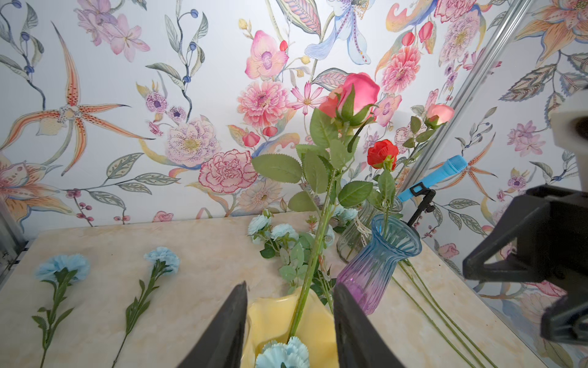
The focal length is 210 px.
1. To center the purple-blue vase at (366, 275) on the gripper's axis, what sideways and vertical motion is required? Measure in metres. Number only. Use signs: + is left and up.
[-0.16, -0.28]
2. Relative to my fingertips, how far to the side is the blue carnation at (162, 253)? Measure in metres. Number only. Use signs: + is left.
0.27
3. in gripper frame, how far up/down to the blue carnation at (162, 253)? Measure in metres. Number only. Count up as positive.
-0.24
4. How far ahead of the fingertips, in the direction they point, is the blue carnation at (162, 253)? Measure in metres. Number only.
0.26
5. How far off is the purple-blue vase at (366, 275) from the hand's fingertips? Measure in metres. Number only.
0.41
